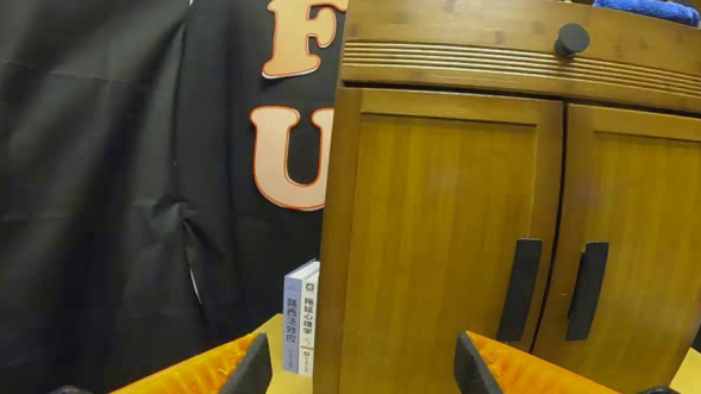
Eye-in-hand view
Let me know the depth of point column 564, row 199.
41.4 cm

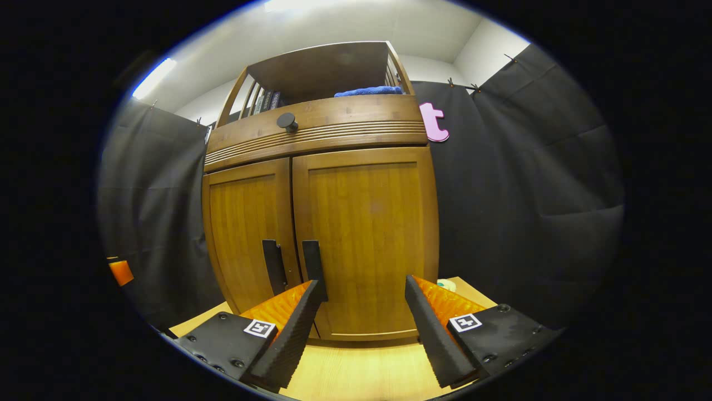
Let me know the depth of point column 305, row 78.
60.6 cm

